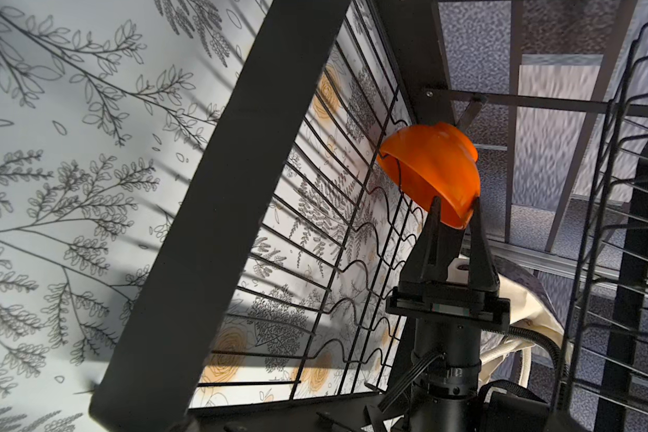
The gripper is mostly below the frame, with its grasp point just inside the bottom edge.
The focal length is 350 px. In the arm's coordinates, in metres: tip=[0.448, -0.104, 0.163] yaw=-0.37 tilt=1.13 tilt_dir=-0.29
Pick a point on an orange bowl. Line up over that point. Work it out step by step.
Orange bowl: at (428, 157)
Spot straight below the gripper: (74, 301)
Error right in the image ≈ 0.220 m
Error up in the image ≈ 0.021 m
Image right, in the arm's axes = (cos(yaw), sin(yaw)) = (cos(-0.37), sin(-0.37)) = (0.932, -0.362)
Image up, in the arm's axes = (-sin(yaw), cos(yaw)) = (0.362, 0.932)
Move = error right * image right + error up * image up = 0.220 * (0.932, -0.362) + 0.021 * (0.362, 0.932) = (0.213, -0.060) m
Goal = tip + move = (0.448, -0.104) + (0.213, -0.060) = (0.661, -0.164) m
Length of the move = sqrt(0.213^2 + (-0.060)^2) = 0.221 m
Lined up to begin with (within 0.02 m)? 0.221 >= 0.02, so no
